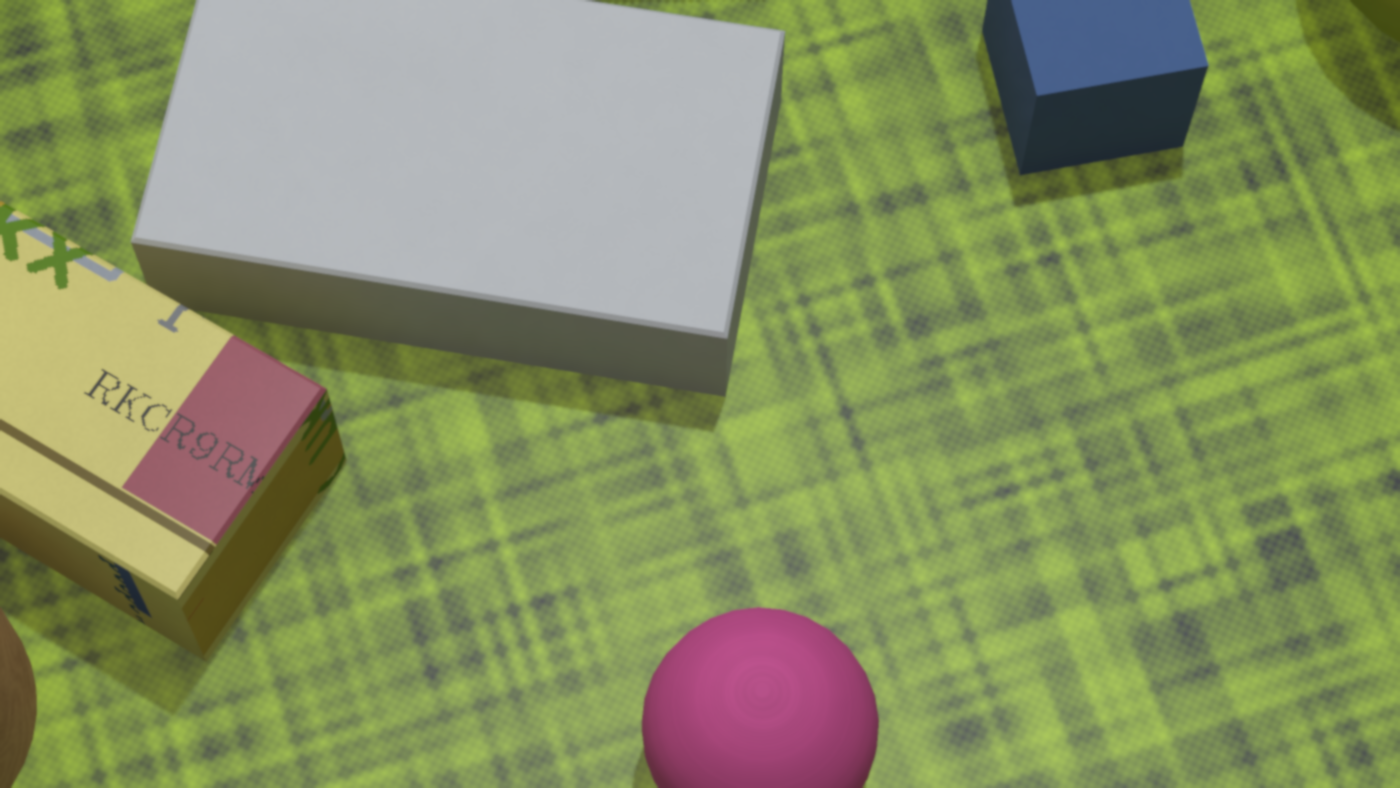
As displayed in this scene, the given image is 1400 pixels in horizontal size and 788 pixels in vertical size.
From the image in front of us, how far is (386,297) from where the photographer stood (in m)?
0.572

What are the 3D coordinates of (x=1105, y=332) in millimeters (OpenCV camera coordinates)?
(76, -12, 593)

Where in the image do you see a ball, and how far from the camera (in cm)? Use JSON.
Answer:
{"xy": [760, 707], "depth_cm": 52.2}

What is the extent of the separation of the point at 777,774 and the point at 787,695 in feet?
0.043

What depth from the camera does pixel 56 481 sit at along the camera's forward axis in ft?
1.779

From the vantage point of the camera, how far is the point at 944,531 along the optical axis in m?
0.577

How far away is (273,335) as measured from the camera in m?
0.592

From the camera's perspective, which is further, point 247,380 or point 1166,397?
point 1166,397

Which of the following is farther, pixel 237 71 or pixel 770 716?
pixel 237 71

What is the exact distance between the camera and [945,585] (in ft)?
1.881

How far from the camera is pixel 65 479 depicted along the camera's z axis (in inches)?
21.36

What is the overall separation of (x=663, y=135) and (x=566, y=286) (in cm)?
3.5

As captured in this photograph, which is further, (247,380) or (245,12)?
(245,12)

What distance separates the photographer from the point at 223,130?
577 millimetres

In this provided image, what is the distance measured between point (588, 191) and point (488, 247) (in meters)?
0.021

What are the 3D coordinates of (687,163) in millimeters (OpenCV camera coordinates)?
(-2, -42, 574)

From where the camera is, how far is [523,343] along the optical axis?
1.903ft

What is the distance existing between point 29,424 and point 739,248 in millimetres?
129
